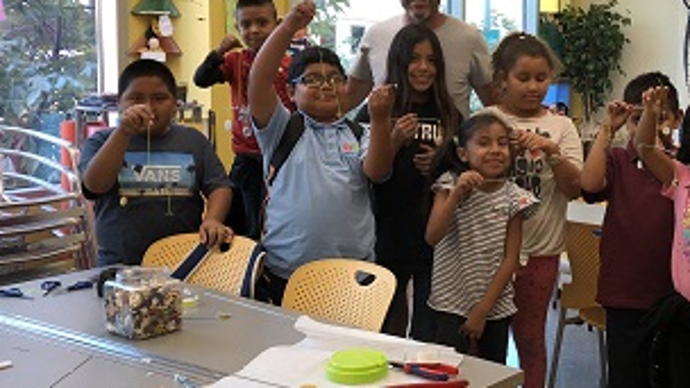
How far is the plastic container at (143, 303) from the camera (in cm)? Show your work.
Edge pixels: (103, 302), (183, 302)
Actual span ≈ 16.3 cm
Span in pixels = 183 − 103 = 80 px
Focal length ≈ 880 px
Depth = focal length × actual span / span in pixels = 880 × 16.3 / 80 = 179.3 cm
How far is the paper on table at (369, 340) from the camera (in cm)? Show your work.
Edge pixels: (294, 327), (461, 363)
Actual span ≈ 33.2 cm
Span in pixels = √((461 − 294)² + (363 − 327)²) = 171 px
Depth = focal length × actual span / span in pixels = 880 × 33.2 / 171 = 170.9 cm
